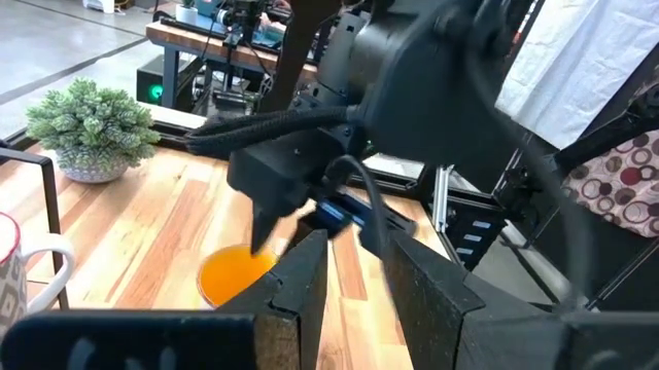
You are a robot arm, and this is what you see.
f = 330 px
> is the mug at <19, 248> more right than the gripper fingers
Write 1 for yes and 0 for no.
0
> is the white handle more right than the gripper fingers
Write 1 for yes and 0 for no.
0
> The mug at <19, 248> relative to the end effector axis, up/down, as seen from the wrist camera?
Looks like 5.6 centimetres down.
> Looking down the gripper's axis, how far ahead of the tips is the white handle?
That'd be 10.9 centimetres.
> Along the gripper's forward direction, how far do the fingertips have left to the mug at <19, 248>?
Around 9.2 centimetres to go.
